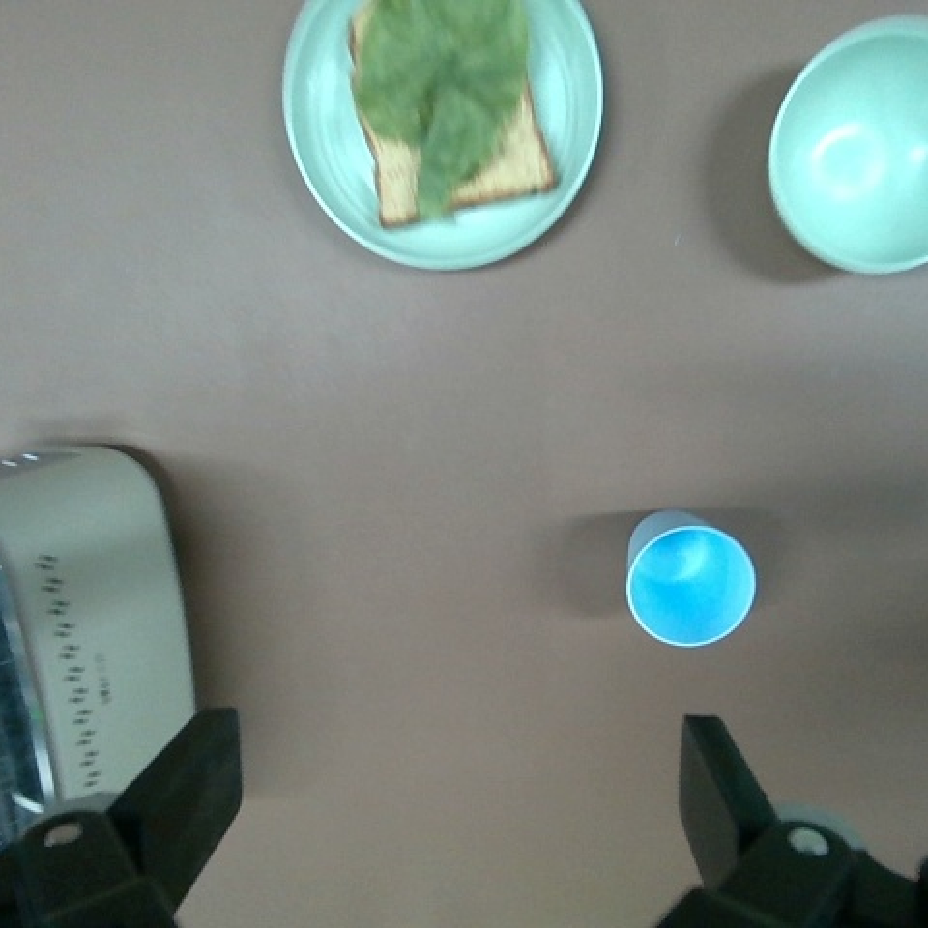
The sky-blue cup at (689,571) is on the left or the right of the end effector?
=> right
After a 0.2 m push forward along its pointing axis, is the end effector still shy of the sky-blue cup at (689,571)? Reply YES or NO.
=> YES
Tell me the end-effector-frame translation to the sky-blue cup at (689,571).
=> 0.137 m to the right, 0.040 m down, 0.365 m forward
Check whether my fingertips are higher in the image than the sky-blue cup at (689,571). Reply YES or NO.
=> NO
